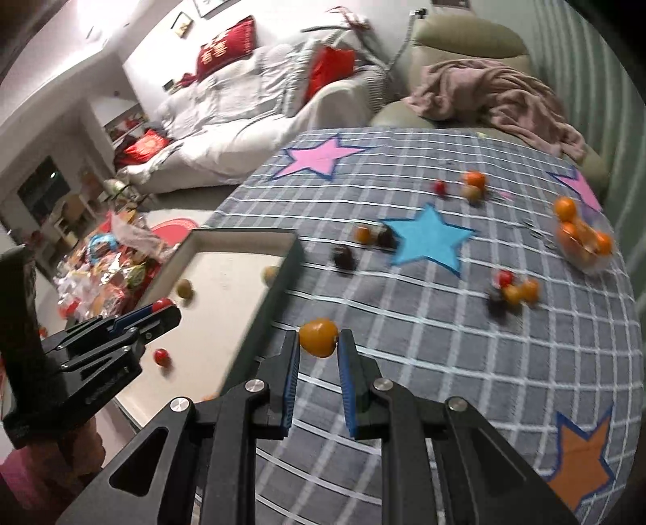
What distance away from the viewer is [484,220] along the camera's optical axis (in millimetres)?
278

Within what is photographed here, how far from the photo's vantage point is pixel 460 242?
0.267 metres

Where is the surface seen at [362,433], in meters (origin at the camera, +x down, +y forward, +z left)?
(0.046, 0.061, -0.013)

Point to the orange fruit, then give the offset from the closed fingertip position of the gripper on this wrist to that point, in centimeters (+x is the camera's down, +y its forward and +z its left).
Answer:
(319,337), offset (-0.7, -1.1, 0.0)

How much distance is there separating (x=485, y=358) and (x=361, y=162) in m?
0.401

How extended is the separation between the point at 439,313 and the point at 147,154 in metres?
2.753

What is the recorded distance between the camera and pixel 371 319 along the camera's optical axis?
0.241m

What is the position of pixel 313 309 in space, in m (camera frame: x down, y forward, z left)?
(0.036, 0.264, 0.003)

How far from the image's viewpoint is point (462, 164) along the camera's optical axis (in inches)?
14.54

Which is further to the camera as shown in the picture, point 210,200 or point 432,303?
point 210,200

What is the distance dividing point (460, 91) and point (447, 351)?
2.931 feet

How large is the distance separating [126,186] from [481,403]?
2.894 meters

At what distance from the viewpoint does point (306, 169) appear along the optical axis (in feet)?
1.557

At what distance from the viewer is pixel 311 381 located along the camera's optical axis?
21.6 cm

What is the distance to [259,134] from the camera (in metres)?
1.105

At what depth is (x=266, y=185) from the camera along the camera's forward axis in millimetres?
476

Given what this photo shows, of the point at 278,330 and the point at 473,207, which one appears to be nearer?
the point at 278,330
